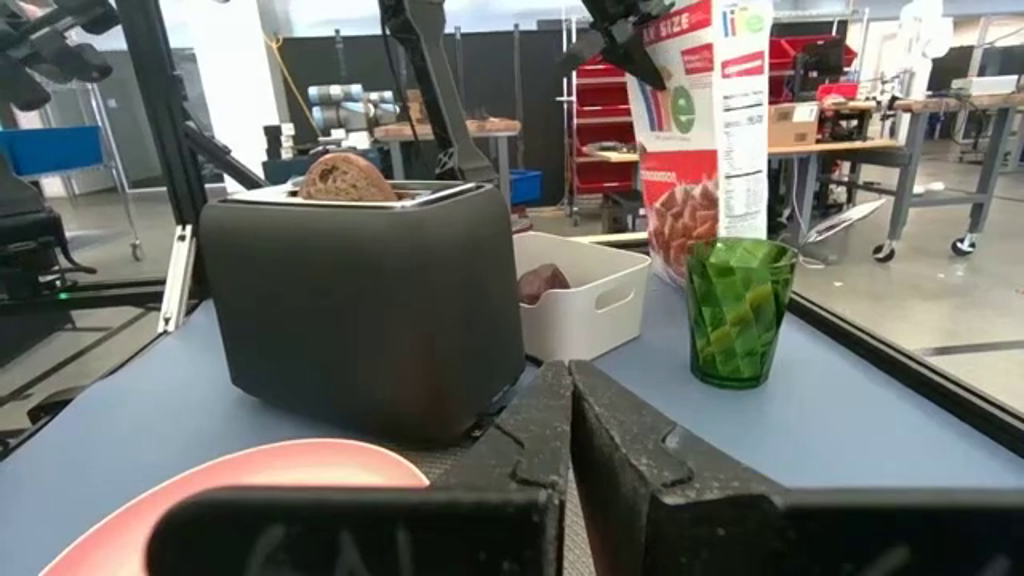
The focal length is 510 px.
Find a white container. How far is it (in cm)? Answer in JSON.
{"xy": [584, 319], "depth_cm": 45.9}
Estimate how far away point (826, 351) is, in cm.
47.9
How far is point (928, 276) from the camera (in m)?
2.836
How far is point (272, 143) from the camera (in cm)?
259.8
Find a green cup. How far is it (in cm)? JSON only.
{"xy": [741, 269], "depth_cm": 38.8}
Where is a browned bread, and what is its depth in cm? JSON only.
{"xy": [343, 176], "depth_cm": 35.5}
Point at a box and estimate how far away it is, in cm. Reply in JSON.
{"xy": [701, 119], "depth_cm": 52.0}
